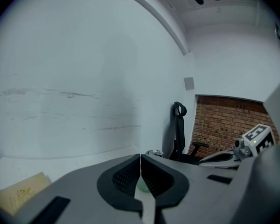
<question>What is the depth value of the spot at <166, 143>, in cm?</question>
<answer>Roughly 86.6 centimeters from the viewpoint.</answer>
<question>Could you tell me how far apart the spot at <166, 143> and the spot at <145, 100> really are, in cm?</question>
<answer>About 64.3 centimeters.</answer>
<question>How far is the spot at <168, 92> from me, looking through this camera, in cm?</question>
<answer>About 77.3 centimeters from the camera.</answer>
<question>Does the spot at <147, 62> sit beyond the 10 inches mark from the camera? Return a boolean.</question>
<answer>True</answer>
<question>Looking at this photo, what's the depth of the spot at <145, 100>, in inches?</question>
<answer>Looks like 21.5 inches.</answer>
